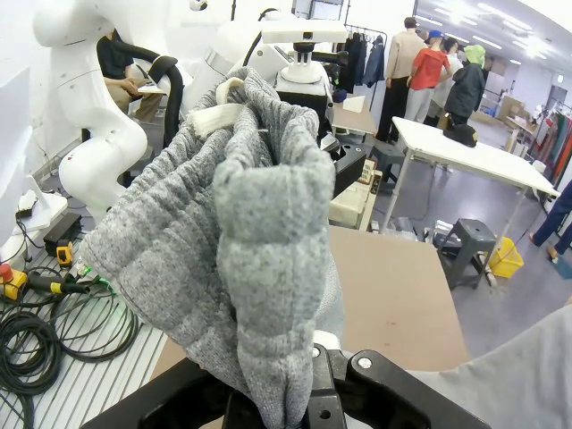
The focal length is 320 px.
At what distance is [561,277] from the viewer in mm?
2244

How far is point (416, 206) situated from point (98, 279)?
278.8 cm

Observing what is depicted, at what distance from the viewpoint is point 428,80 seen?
327.1 cm

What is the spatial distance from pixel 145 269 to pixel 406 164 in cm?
205.9

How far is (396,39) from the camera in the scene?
3447 mm

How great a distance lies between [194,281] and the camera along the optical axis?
7.7cm

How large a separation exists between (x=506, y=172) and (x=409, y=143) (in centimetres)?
67.1

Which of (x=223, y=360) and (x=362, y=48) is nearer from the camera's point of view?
(x=223, y=360)

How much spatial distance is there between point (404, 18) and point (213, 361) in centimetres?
464.4

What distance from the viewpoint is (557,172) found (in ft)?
11.42

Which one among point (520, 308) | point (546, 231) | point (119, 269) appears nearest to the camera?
point (119, 269)

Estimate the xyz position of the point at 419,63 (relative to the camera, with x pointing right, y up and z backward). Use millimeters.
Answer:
(1537, 1848, -3209)

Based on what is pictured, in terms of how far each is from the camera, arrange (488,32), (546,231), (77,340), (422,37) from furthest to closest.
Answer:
1. (488,32)
2. (422,37)
3. (546,231)
4. (77,340)

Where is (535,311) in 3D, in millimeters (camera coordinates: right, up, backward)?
(1899, -671, -1878)

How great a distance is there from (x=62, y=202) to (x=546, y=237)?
3.74 metres

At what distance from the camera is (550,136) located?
3500 mm

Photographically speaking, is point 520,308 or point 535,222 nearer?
point 520,308

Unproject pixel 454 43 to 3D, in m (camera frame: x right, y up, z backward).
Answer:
(2.223, 2.390, -3.410)

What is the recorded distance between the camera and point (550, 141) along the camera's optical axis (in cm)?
352.1

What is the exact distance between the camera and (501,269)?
2.11 meters

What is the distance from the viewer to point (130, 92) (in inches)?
93.59

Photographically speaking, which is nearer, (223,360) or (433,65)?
(223,360)

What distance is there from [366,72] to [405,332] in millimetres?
3831
